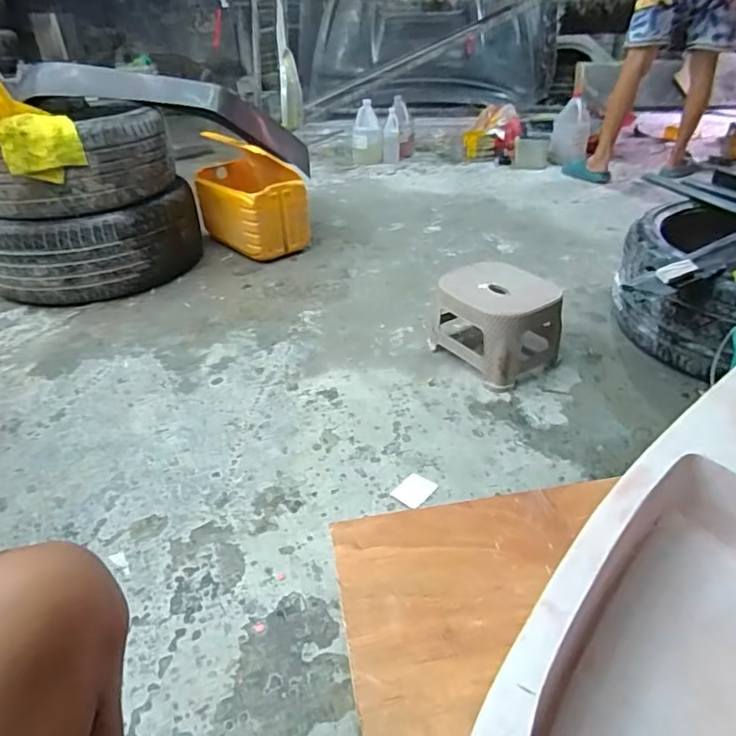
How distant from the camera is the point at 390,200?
240.4 cm

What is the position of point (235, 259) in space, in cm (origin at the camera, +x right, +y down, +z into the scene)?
(-44.8, -36.6, 184.7)

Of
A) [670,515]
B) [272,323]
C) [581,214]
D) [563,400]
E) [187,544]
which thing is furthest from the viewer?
[581,214]

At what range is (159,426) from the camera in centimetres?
114.4

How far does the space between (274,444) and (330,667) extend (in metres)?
0.463

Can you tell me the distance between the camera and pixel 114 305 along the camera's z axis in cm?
162.0

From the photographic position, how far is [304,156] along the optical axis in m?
2.029

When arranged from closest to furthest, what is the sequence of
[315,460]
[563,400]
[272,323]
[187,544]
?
[187,544] → [315,460] → [563,400] → [272,323]

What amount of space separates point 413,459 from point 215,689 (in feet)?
1.675

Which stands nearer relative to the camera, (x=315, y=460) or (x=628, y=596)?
(x=628, y=596)

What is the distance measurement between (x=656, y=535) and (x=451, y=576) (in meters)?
0.199

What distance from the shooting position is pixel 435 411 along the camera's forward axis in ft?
3.843

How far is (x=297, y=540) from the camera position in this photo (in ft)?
2.969

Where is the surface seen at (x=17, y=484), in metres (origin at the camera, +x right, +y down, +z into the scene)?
(-0.655, 0.218, 1.022)

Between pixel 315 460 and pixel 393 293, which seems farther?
pixel 393 293

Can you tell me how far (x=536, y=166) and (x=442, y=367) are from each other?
1818 millimetres

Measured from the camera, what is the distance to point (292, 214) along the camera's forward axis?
1809 mm

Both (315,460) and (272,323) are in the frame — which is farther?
(272,323)

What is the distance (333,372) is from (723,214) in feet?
3.648

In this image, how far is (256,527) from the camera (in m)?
0.927

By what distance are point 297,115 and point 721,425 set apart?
7.629ft

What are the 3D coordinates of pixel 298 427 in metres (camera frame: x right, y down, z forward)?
(-0.145, 0.125, 1.136)

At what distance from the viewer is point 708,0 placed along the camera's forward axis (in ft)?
6.808
